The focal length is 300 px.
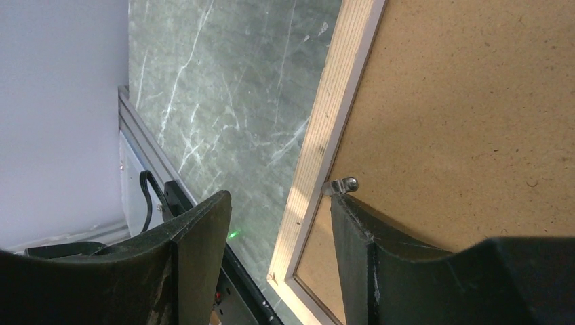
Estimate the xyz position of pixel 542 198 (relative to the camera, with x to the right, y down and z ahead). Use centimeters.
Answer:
(7.9, 1.2, 9.2)

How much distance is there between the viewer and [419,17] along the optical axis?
0.11 m

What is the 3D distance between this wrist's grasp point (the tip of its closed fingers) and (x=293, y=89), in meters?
0.07

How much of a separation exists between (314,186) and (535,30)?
0.346 ft

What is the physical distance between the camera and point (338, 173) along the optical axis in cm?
15.1

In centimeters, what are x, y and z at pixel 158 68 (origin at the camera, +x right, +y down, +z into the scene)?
(-15.0, -10.3, 32.5)

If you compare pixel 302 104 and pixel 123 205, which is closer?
pixel 302 104

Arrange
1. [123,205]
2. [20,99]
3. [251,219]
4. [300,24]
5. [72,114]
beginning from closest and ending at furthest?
[300,24]
[251,219]
[20,99]
[72,114]
[123,205]

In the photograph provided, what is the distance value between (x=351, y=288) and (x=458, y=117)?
0.235 feet

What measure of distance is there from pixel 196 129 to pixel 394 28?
0.704 ft

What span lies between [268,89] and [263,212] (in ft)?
0.30

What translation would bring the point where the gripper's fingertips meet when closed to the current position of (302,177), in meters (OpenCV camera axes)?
(0.011, -0.010, 0.011)

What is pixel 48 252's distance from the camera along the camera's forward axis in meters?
0.22

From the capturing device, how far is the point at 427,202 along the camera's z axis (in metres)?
0.12

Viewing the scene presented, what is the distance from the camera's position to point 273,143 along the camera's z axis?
202 millimetres

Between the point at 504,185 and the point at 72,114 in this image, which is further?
the point at 72,114

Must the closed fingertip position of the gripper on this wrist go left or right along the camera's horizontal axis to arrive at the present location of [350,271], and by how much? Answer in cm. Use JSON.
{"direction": "right", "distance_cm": 2.5}

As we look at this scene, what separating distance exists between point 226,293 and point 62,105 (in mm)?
349

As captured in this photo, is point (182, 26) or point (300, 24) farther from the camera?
point (182, 26)

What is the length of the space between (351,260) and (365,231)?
1.5cm

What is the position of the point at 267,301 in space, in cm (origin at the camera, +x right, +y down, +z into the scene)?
(-2.2, 12.0, 25.0)

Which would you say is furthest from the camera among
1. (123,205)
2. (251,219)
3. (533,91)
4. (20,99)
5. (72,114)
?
(123,205)

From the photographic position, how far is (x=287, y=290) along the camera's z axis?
190 mm

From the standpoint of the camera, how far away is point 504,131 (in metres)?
0.10

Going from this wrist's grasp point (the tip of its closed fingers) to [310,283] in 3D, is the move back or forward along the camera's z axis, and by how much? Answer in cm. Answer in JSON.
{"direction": "forward", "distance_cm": 3.5}

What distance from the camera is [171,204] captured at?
1.102 ft

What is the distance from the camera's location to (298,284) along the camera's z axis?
18.9cm
